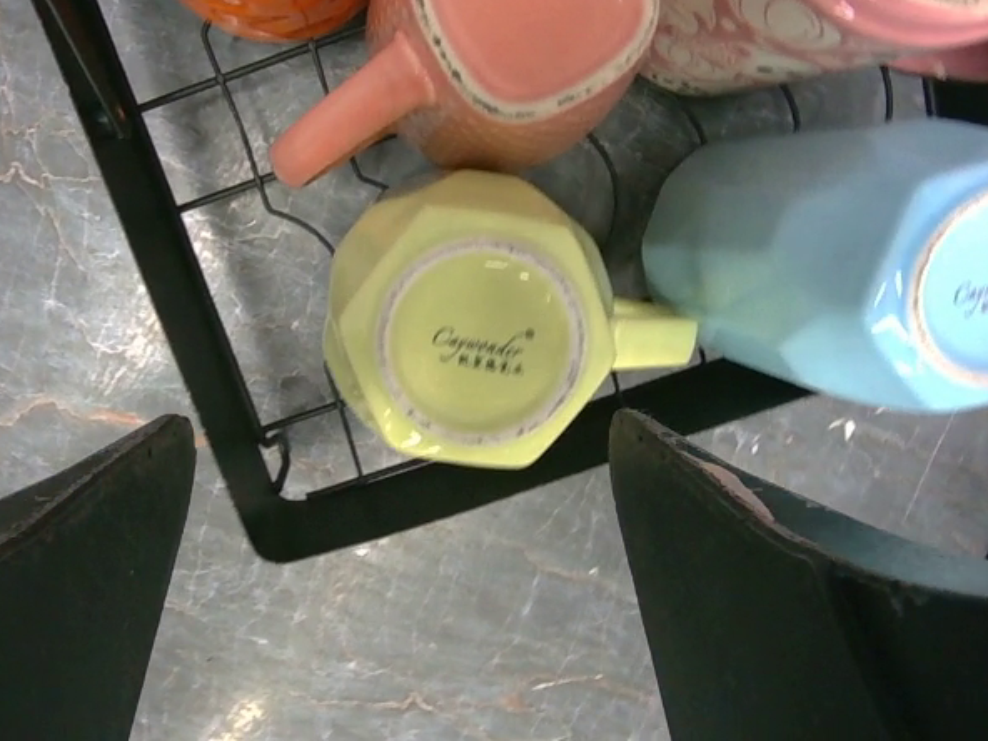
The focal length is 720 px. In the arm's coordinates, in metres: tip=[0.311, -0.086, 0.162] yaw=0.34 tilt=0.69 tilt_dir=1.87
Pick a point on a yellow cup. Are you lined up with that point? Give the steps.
Yellow cup: at (469, 321)
Spot straight below the gripper: (395, 414)
Offset right in the picture ≈ 0.017 m
Offset up in the picture ≈ 0.022 m
Picture right, in the arm's axes = (cos(yaw), sin(yaw)) = (cos(0.34), sin(0.34)) = (0.943, 0.333)
Picture up, in the arm's axes = (-sin(yaw), cos(yaw)) = (-0.333, 0.943)
Move = offset right × picture right + offset up × picture up = 0.017 × (0.943, 0.333) + 0.022 × (-0.333, 0.943) = (0.009, 0.026) m
Target = tip + move = (0.311, -0.086) + (0.009, 0.026) = (0.320, -0.060) m
Length of the move = √(0.009² + 0.026²) = 0.028 m
Lined up (within 0.02 m)? 0.028 ≥ 0.02, so no
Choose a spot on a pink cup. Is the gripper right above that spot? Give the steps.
Pink cup: at (523, 40)
Spot straight below the gripper: (395, 414)
Offset right in the picture ≈ 0.028 m
Offset up in the picture ≈ 0.081 m
Picture right, in the arm's axes = (cos(yaw), sin(yaw)) = (cos(0.34), sin(0.34)) = (0.943, 0.333)
Picture up, in the arm's axes = (-sin(yaw), cos(yaw)) = (-0.333, 0.943)
Move = offset right × picture right + offset up × picture up = 0.028 × (0.943, 0.333) + 0.081 × (-0.333, 0.943) = (-0.001, 0.086) m
Target = tip + move = (0.311, -0.086) + (-0.001, 0.086) = (0.310, 0.000) m
Length of the move = √((-0.001)² + 0.086²) = 0.086 m
Lined up (within 0.02 m)? 0.086 ≥ 0.02, so no
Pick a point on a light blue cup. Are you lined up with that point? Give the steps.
Light blue cup: at (882, 266)
Spot straight below the gripper: (395, 414)
Offset right in the picture ≈ 0.109 m
Offset up in the picture ≈ 0.033 m
Picture right, in the arm's axes = (cos(yaw), sin(yaw)) = (cos(0.34), sin(0.34)) = (0.943, 0.333)
Picture up, in the arm's axes = (-sin(yaw), cos(yaw)) = (-0.333, 0.943)
Move = offset right × picture right + offset up × picture up = 0.109 × (0.943, 0.333) + 0.033 × (-0.333, 0.943) = (0.092, 0.067) m
Target = tip + move = (0.311, -0.086) + (0.092, 0.067) = (0.403, -0.019) m
Length of the move = √(0.092² + 0.067²) = 0.114 m
Lined up (within 0.02 m)? 0.114 ≥ 0.02, so no
